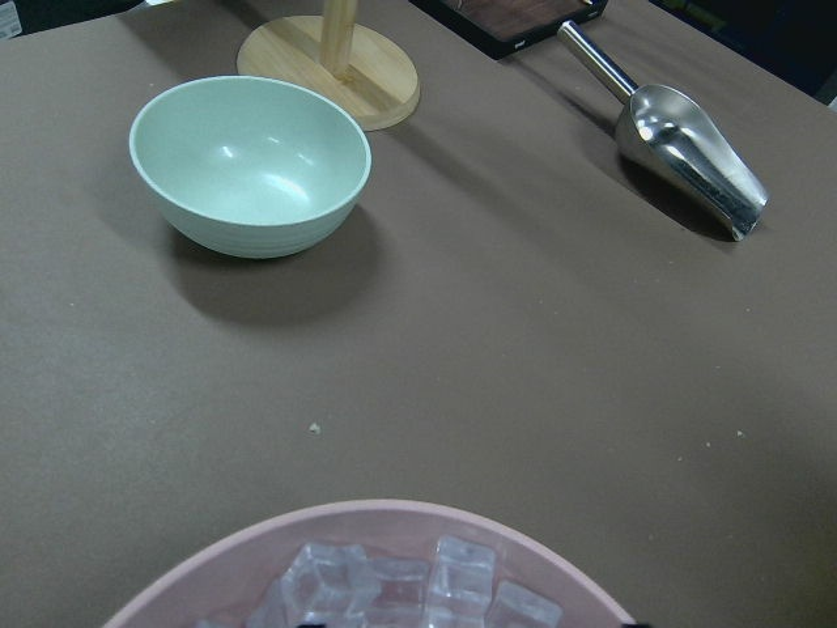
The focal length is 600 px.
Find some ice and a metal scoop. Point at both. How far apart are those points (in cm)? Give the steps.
Ice: pixel (518, 607), depth ~ 20.2 cm
Metal scoop: pixel (667, 134), depth ~ 51.8 cm
Gap in the image plane ~ 30.9 cm
Depth gap = 51.8 - 20.2 = 31.6 cm
Straight-line distance = sqrt(gap in the image plane**2 + depth gap**2) = sqrt(30.9**2 + 31.6**2) = 44.2 cm
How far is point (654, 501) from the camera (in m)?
0.327
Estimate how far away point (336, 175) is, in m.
0.388
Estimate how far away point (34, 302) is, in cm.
31.8
